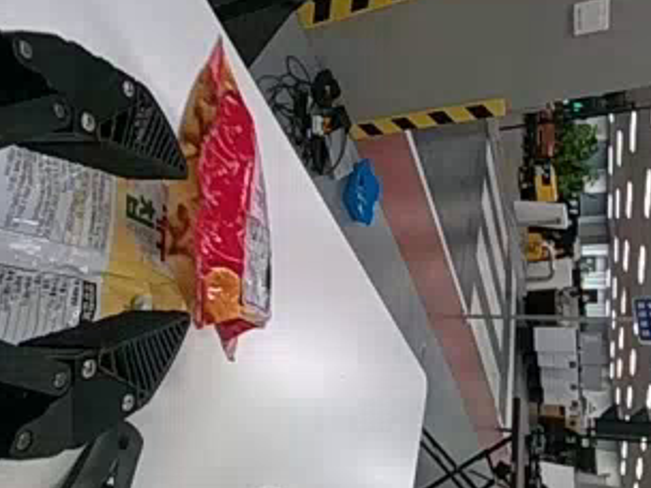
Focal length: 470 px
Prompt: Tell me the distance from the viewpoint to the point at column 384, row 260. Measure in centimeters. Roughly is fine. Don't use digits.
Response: Two hundred ninety-one centimetres.

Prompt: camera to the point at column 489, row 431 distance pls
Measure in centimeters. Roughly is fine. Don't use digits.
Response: Six hundred fifteen centimetres.

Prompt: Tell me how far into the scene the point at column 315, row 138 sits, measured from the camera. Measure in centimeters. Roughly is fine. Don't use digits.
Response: Two hundred eight centimetres.

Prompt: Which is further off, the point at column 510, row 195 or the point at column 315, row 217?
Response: The point at column 510, row 195.

